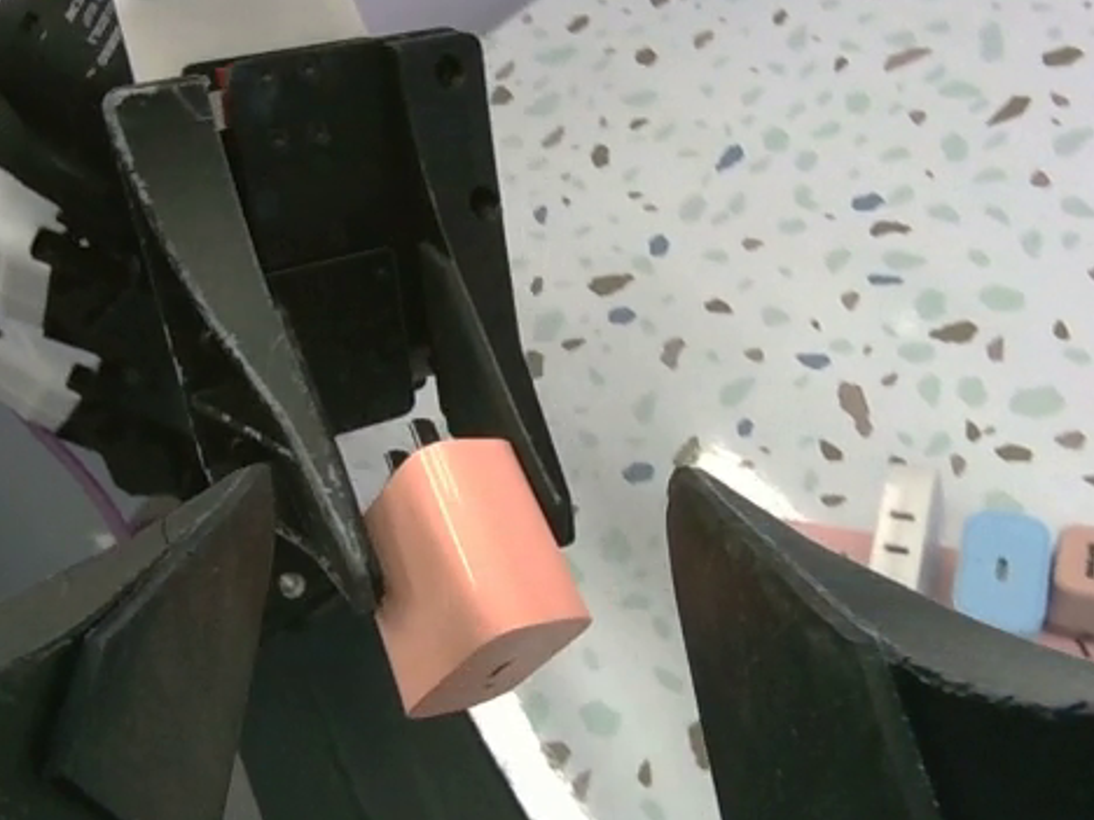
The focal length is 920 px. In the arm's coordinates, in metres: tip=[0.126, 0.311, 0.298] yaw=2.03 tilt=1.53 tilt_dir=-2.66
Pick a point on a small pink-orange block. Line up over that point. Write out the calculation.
Small pink-orange block: at (482, 606)
Going straight down, the gripper lands at: (528, 562)
Error right in the picture ≈ -0.008 m
Error up in the picture ≈ -0.009 m
Picture right, in the arm's axes = (cos(yaw), sin(yaw)) = (cos(2.03), sin(2.03)) = (-0.443, 0.896)
Picture up, in the arm's axes = (-sin(yaw), cos(yaw)) = (-0.896, -0.443)
Move = error right · picture right + error up · picture up = -0.008 · (-0.443, 0.896) + (-0.009) · (-0.896, -0.443) = (0.012, -0.003) m
Goal = tip + move = (0.126, 0.311) + (0.012, -0.003) = (0.138, 0.308) m
Distance to move = √(0.012² + (-0.003)²) = 0.012 m
Lined up before the move (within 0.02 m)? 0.012 < 0.02, so yes
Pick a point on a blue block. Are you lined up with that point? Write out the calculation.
Blue block: at (1001, 587)
Going straight down, the gripper lands at: (528, 562)
Error right in the picture ≈ 0.103 m
Error up in the picture ≈ 0.054 m (measured parallel to the ground, though from here the point appears below the landing spot)
Picture right, in the arm's axes = (cos(yaw), sin(yaw)) = (cos(2.03), sin(2.03)) = (-0.443, 0.896)
Picture up, in the arm's axes = (-sin(yaw), cos(yaw)) = (-0.896, -0.443)
Move = error right · picture right + error up · picture up = 0.103 · (-0.443, 0.896) + 0.054 · (-0.896, -0.443) = (-0.094, 0.068) m
Goal = tip + move = (0.126, 0.311) + (-0.094, 0.068) = (0.032, 0.379) m
Distance to move = √((-0.094)² + 0.068²) = 0.116 m
Lined up (within 0.02 m)? 0.116 ≥ 0.02, so no
